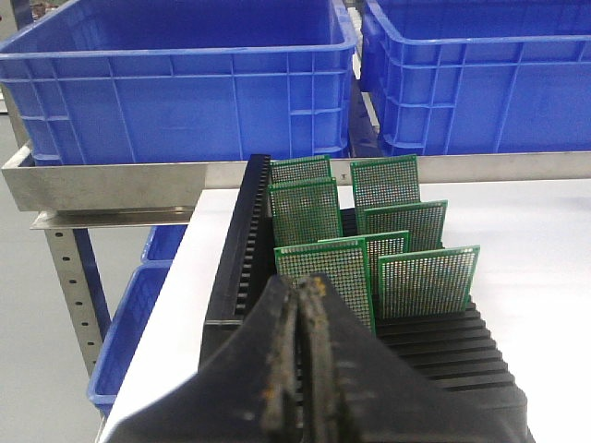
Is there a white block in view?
No.
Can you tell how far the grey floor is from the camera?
128.0 cm.
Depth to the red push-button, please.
This photo doesn't show any red push-button.
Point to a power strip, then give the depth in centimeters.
I can't spot any power strip.
